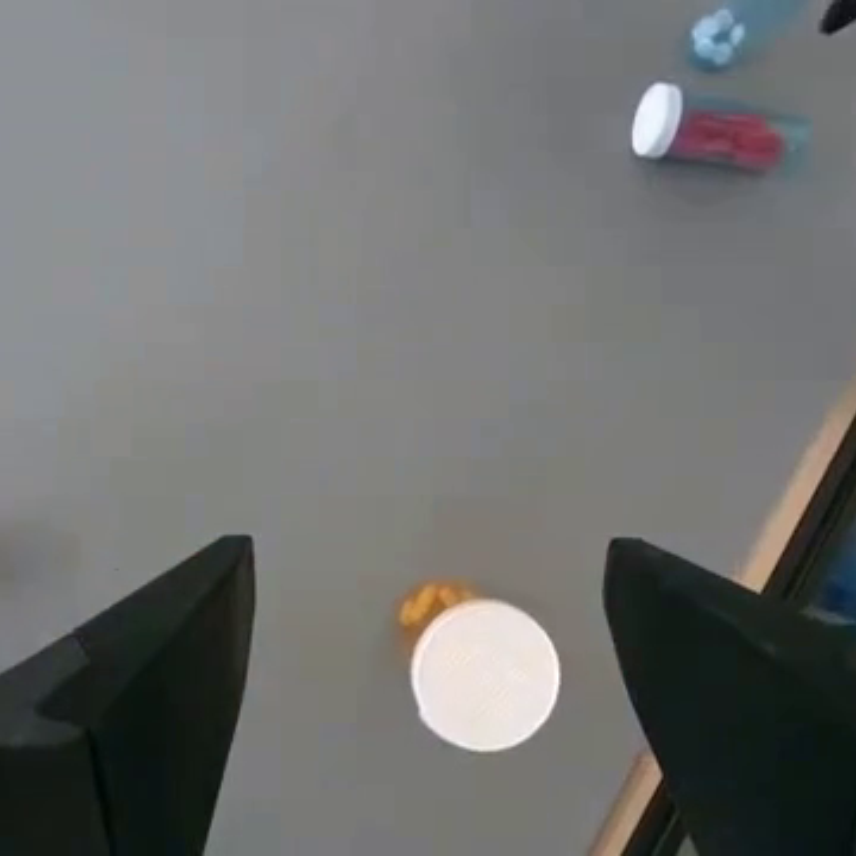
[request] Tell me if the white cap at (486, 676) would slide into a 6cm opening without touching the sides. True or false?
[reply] True
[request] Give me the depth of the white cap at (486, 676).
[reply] 23cm
